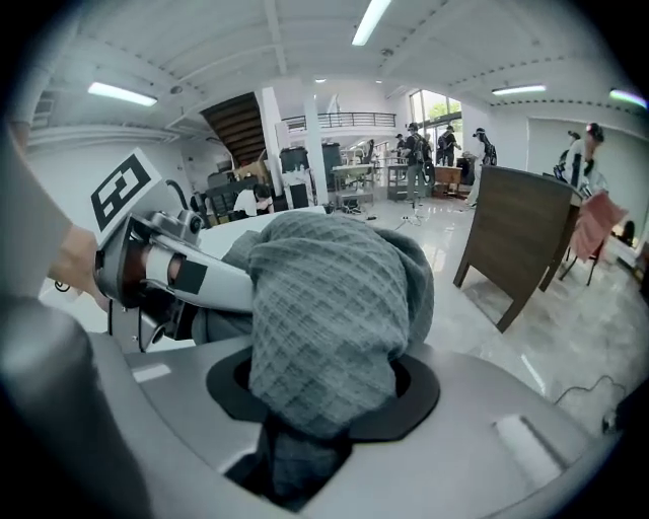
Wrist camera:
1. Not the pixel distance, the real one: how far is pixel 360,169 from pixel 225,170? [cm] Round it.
279
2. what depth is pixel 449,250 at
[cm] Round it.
116
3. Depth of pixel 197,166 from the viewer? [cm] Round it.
332
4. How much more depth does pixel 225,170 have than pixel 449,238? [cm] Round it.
138
